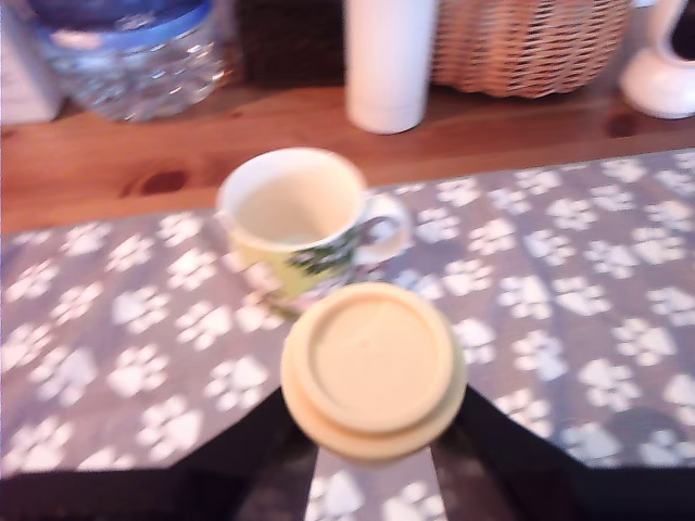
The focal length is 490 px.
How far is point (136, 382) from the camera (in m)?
0.290
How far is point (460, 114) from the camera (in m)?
0.459
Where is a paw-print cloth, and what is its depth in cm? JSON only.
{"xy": [141, 346], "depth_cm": 30.4}
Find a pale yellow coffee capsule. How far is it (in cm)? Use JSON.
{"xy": [375, 379], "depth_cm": 8.3}
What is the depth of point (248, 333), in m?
0.310
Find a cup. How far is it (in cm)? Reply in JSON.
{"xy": [295, 206], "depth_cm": 33.4}
